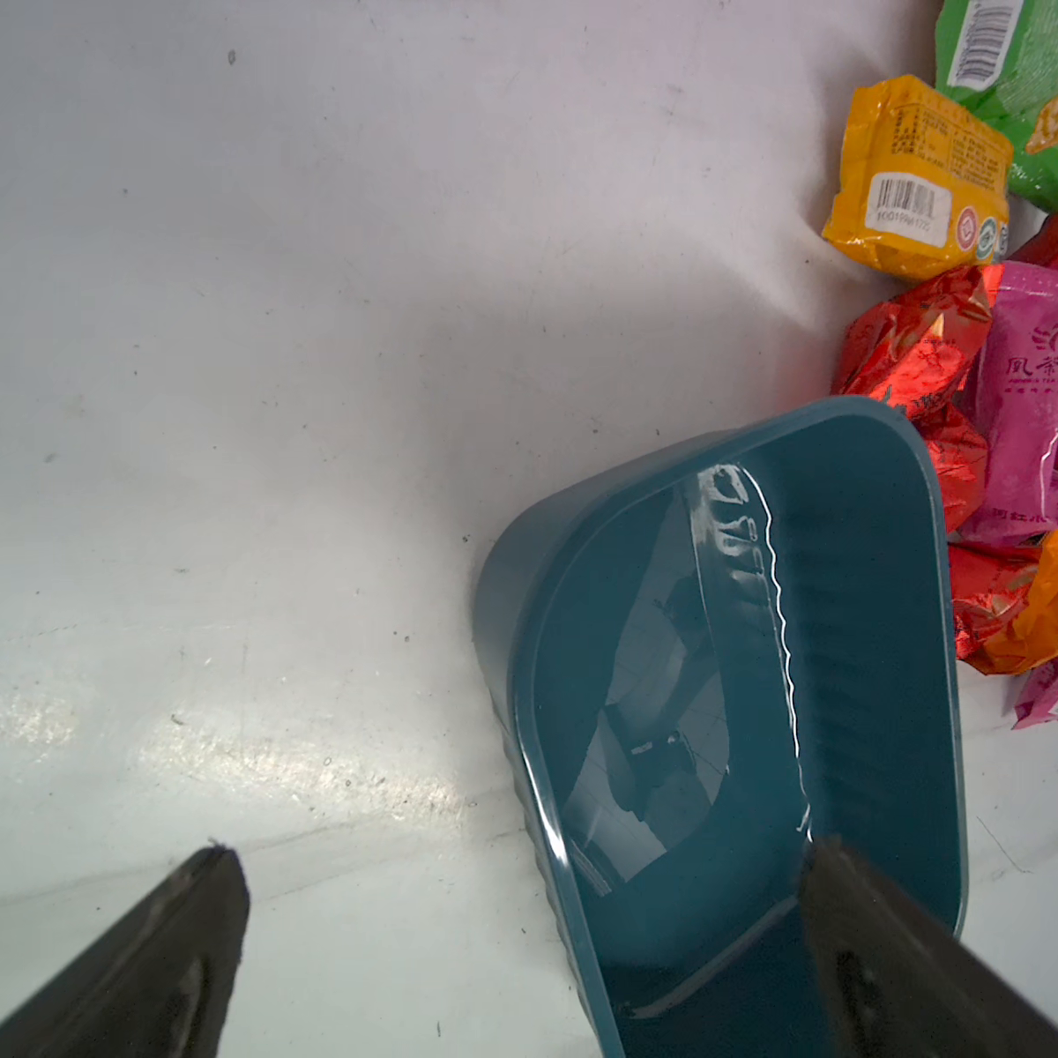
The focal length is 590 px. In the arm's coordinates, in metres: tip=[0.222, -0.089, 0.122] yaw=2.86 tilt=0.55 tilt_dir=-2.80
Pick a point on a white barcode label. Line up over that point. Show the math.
White barcode label: pixel (908, 207)
Where the gripper would land: (343, 649)
Error right in the picture: about 0.210 m
Error up in the picture: about 0.141 m
Picture right, in the arm's axes = (cos(yaw), sin(yaw)) = (cos(2.86), sin(2.86)) = (-0.961, 0.278)
Picture up, in the arm's axes = (-sin(yaw), cos(yaw)) = (-0.278, -0.961)
Move = error right * picture right + error up * picture up = 0.210 * (-0.961, 0.278) + 0.141 * (-0.278, -0.961) = (-0.241, -0.077) m
Target = tip + move = (0.222, -0.089) + (-0.241, -0.077) = (-0.019, -0.166) m
Length of the move = sqrt((-0.241)^2 + (-0.077)^2) = 0.253 m
Already lined up (within 0.02 m)? 0.253 >= 0.02, so no
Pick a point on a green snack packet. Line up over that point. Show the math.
Green snack packet: pixel (1043, 63)
Where the gripper would land: (343, 649)
Error right in the picture: about 0.266 m
Error up in the picture: about 0.195 m
Picture right, in the arm's axes = (cos(yaw), sin(yaw)) = (cos(2.86), sin(2.86)) = (-0.961, 0.278)
Picture up, in the arm's axes = (-sin(yaw), cos(yaw)) = (-0.278, -0.961)
Move = error right * picture right + error up * picture up = 0.266 * (-0.961, 0.278) + 0.195 * (-0.278, -0.961) = (-0.310, -0.113) m
Target = tip + move = (0.222, -0.089) + (-0.310, -0.113) = (-0.088, -0.202) m
Length of the move = sqrt((-0.310)^2 + (-0.113)^2) = 0.330 m
Already lined up (within 0.02 m)? 0.330 >= 0.02, so no
